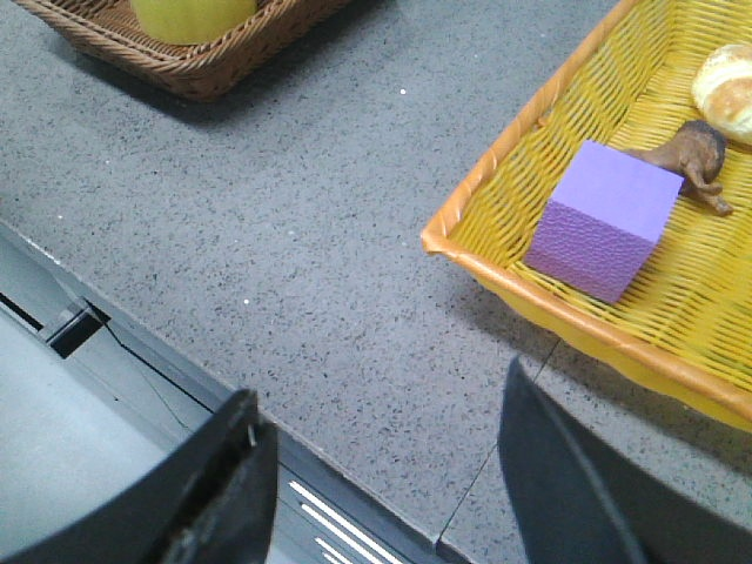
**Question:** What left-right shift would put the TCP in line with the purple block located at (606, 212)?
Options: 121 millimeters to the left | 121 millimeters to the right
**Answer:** 121 millimeters to the right

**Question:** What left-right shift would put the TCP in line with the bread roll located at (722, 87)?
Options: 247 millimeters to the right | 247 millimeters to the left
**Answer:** 247 millimeters to the right

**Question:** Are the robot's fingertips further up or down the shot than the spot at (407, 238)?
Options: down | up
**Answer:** down

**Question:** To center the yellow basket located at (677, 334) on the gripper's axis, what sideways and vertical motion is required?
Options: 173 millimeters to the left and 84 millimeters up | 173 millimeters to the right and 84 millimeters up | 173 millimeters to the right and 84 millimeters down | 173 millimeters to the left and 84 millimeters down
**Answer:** 173 millimeters to the right and 84 millimeters down

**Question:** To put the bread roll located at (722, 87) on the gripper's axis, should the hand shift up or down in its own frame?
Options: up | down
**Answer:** up

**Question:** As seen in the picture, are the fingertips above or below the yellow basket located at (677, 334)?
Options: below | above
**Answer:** below

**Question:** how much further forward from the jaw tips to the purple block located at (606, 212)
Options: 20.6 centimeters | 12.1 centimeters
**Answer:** 20.6 centimeters

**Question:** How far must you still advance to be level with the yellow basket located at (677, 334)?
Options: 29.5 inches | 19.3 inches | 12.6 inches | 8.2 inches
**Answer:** 8.2 inches

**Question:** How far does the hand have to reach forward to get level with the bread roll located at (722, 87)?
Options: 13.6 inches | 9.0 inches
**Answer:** 13.6 inches

